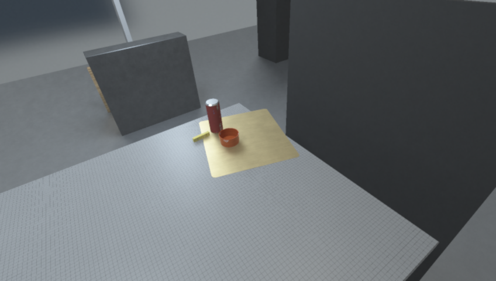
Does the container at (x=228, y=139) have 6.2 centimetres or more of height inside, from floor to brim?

no

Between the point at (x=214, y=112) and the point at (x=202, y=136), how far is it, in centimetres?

11.3 centimetres

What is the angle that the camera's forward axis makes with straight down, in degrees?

53 deg

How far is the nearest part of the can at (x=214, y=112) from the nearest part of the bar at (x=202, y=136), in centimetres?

1.2 centimetres

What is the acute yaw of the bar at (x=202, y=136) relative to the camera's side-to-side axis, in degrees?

37 deg

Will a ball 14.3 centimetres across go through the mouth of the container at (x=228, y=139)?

no

